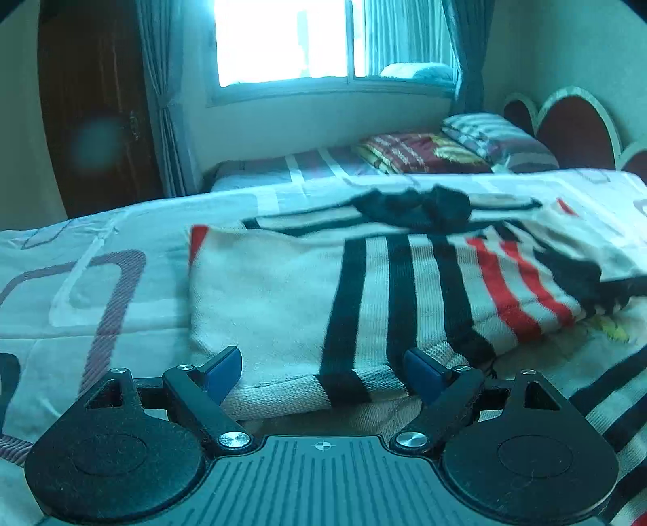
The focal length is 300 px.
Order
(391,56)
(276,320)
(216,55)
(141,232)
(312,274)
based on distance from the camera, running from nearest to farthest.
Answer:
(276,320)
(312,274)
(141,232)
(216,55)
(391,56)

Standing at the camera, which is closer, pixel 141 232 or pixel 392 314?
pixel 392 314

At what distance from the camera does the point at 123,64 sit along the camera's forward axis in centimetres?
108.2

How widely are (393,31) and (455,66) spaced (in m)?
1.347

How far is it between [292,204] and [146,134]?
165.8cm

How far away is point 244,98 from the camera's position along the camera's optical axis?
1451mm

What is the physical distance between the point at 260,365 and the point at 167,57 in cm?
171.4

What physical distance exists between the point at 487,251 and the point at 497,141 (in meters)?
1.412

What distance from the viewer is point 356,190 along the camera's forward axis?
1.180ft

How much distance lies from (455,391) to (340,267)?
6.21 inches

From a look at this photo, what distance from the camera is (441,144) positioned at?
4.354 feet

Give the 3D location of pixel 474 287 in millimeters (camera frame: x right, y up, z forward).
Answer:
(106, -3, 199)

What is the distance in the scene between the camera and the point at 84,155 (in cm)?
130.9

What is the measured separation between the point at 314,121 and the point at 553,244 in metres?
1.661

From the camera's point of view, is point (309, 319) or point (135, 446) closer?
point (135, 446)

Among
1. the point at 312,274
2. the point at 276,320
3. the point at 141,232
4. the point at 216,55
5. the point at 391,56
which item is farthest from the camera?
the point at 391,56

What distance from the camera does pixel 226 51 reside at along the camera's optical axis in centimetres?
133.6

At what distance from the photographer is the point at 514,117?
157.7 centimetres

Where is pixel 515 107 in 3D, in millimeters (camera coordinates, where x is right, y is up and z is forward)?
(1311, 1219, 1533)

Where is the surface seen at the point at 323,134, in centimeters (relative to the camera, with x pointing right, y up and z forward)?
(-2.1, 89.1, 166.7)

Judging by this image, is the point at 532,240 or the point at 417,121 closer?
the point at 532,240

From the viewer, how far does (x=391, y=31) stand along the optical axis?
7.448ft

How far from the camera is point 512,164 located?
3.943ft
